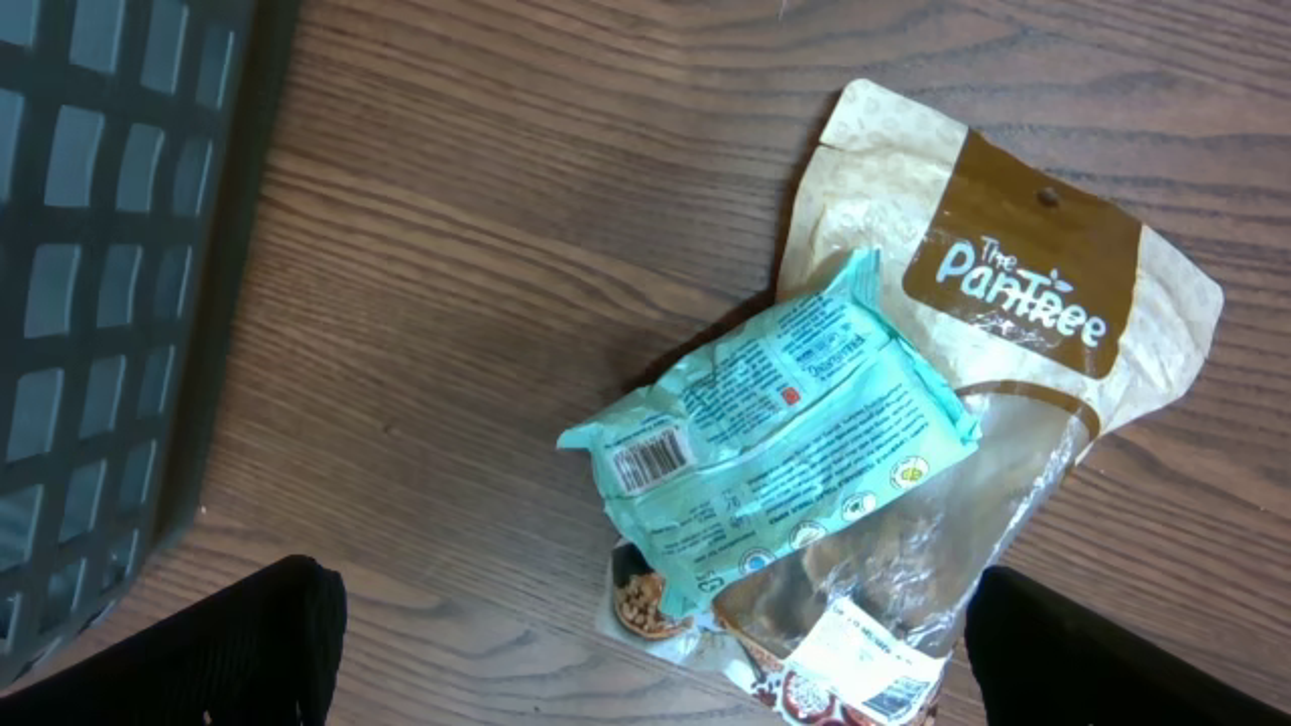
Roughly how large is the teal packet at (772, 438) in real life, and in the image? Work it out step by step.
Real size: about 11.3 cm
Edge pixels: (622, 531), (915, 352)
Size in pixels = sqrt((915 - 622)^2 + (531 - 352)^2) = 343 px
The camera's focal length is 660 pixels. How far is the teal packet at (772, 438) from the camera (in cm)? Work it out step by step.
Depth = focal length * real size / size in pixels = 660 * 11.3 / 343 = 21.7 cm
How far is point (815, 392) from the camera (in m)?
0.211
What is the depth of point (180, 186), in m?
0.210
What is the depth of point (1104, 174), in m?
0.233
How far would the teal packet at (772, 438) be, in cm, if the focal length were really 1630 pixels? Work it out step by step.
Depth = focal length * real size / size in pixels = 1630 * 11.3 / 343 = 53.7 cm
